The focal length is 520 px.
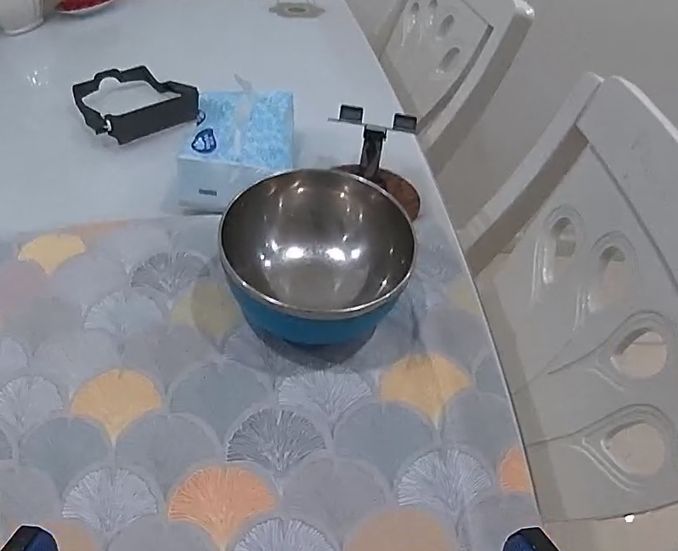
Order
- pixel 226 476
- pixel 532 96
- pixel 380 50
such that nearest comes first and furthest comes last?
pixel 226 476 → pixel 380 50 → pixel 532 96

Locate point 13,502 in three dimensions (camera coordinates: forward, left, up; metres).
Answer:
(0.238, 0.187, -0.124)

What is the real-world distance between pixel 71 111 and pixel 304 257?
0.385 m

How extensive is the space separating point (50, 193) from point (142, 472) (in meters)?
0.301

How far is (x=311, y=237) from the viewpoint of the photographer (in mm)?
350

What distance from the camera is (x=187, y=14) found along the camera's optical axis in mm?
757

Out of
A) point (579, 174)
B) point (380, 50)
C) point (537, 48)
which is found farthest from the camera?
point (537, 48)

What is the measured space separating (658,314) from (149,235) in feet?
1.200

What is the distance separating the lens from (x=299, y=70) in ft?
2.046

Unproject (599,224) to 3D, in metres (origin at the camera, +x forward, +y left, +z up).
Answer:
(0.368, -0.200, 0.047)

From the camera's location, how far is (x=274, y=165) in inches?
15.94

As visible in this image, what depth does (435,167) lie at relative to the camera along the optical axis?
0.636 meters

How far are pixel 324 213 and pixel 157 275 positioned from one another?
0.412ft

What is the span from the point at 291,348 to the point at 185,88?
0.359 metres

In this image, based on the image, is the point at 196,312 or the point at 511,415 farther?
the point at 196,312

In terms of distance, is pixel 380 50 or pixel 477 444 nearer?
pixel 477 444

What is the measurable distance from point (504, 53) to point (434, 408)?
0.413 metres

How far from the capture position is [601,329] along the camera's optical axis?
348 millimetres

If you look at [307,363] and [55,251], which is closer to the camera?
[307,363]

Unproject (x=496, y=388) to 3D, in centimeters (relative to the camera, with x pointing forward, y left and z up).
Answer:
(32.1, -10.3, -6.9)

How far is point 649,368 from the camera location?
30.9 cm

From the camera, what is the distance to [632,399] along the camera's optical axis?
12.07 inches

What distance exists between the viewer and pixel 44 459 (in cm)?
25.9
